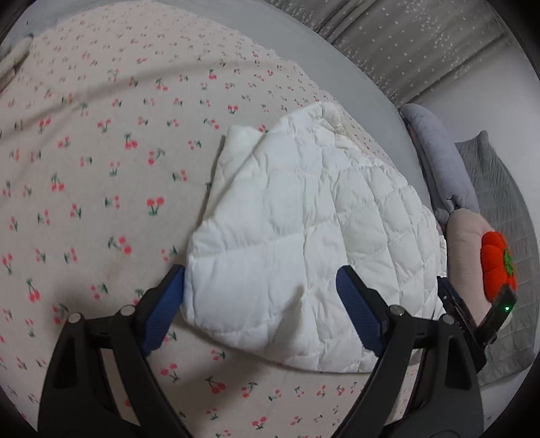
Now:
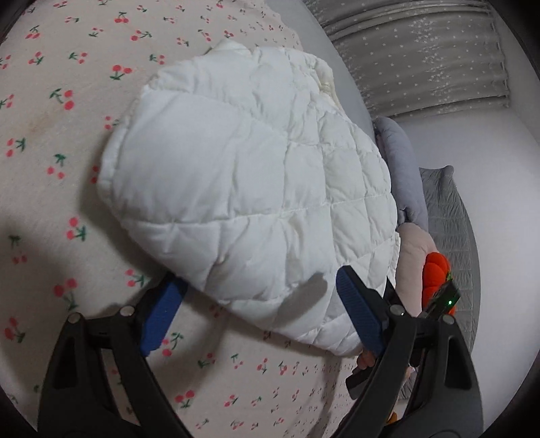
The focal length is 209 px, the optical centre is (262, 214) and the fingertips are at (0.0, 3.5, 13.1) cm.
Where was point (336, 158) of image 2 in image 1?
[353, 223]
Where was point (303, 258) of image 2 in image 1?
[329, 323]
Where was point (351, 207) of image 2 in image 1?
[373, 262]
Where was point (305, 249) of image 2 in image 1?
[329, 316]
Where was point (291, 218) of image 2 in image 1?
[316, 292]
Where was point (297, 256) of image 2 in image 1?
[324, 323]
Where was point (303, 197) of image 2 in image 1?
[325, 273]
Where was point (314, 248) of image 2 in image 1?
[337, 312]
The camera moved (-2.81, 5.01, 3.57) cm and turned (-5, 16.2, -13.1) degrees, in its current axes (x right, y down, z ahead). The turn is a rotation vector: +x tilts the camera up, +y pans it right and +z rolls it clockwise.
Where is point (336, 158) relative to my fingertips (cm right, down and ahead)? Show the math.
In image 1: (353, 223)
Lens distortion: too large to triangulate
Depth by eye ≈ 14.6 cm
Right of the camera ≈ 5.6 cm
Down from the camera ≈ -4.2 cm
Offset = (right, down, depth) - fingertips = (5.6, -4.2, 14.6) - (0.0, 3.5, 13.1) = (5.6, -7.7, 1.5) cm
Between the fingers? no
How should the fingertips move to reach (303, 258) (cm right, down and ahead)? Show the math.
In image 1: (329, 323)
Lens distortion: too large to triangulate
Depth by eye ≈ 11.4 cm
Right of the camera = (x - centre x) · depth / focal length = (303 - 262) · 11.4 / 209 = 2.2 cm
Down from the camera = (y - centre y) · depth / focal length = (258 - 214) · 11.4 / 209 = 2.4 cm
Offset = (right, down, depth) - fingertips = (2.2, 2.4, 11.4) - (0.0, 3.5, 13.1) = (2.2, -1.1, -1.7) cm
Between the fingers? maybe
